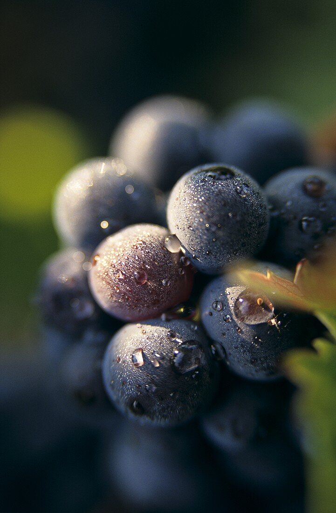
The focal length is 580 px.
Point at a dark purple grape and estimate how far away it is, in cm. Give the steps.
Location: (250, 327)
Edges: (203, 290), (284, 352)
Span in pixels = sqrt((284 - 203)^2 + (352 - 290)^2) = 102 px
Actual span: about 1.3 cm
Distance from the camera = focal length * actual span / span in pixels = 580 * 1.3 / 102 = 7.4 cm
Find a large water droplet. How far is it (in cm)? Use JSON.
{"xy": [253, 308], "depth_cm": 7.4}
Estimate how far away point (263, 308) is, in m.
0.074
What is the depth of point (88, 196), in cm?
8.7
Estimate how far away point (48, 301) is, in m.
0.090
